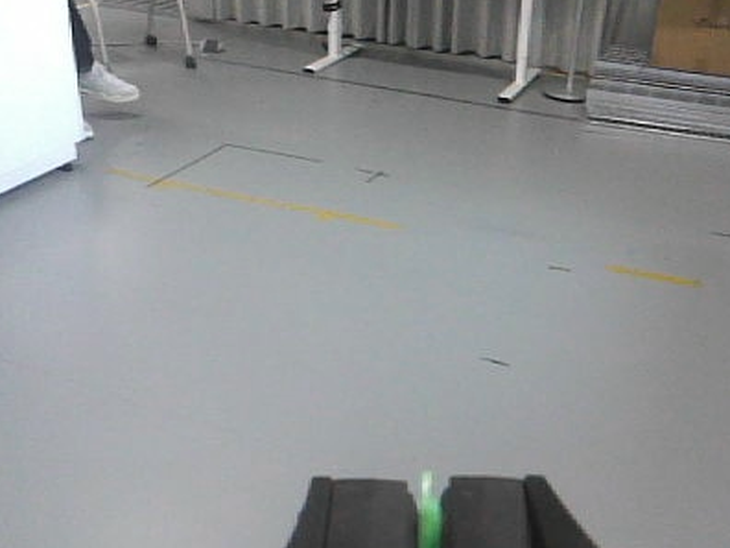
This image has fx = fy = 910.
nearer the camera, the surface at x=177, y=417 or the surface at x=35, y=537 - the surface at x=35, y=537
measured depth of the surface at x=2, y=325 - 2.28 m
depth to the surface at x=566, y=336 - 2.30 m
